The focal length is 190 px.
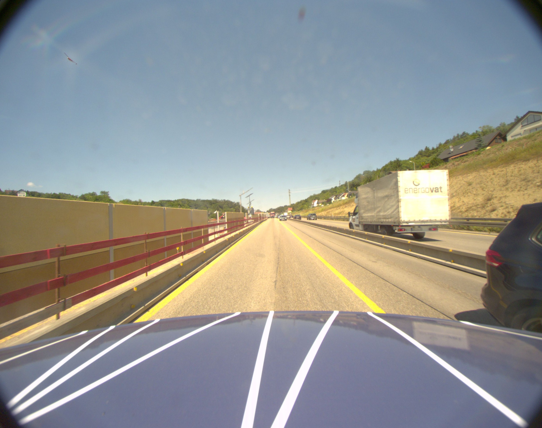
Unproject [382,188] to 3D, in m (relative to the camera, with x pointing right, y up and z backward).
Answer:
(5.78, 1.45, -9.93)

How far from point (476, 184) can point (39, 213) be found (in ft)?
109

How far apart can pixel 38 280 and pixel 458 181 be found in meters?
16.6

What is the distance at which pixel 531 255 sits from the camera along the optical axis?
2.19 metres

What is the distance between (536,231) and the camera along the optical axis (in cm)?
234

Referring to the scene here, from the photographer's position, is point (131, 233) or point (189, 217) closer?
point (131, 233)

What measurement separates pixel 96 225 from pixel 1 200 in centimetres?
334

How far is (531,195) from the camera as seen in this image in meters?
14.2

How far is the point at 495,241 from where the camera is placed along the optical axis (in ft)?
6.66

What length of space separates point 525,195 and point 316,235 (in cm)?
1631

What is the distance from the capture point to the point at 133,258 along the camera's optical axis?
38.1 feet

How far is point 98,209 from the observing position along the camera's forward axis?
9.48 meters

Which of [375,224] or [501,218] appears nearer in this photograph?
[501,218]

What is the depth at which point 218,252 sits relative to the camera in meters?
7.76

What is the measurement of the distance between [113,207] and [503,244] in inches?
552

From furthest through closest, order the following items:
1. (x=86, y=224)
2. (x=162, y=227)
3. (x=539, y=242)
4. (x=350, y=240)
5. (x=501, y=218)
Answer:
1. (x=162, y=227)
2. (x=350, y=240)
3. (x=86, y=224)
4. (x=539, y=242)
5. (x=501, y=218)

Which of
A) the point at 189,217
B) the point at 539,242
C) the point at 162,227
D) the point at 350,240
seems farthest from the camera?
the point at 189,217

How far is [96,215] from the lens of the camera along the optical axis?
9345mm

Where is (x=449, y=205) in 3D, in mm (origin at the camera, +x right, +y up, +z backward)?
(7285, 415, -7794)

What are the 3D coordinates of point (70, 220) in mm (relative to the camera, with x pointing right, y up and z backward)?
(-8643, -202, -8174)

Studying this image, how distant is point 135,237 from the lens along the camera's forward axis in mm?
11861

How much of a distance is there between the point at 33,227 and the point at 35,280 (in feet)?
6.32
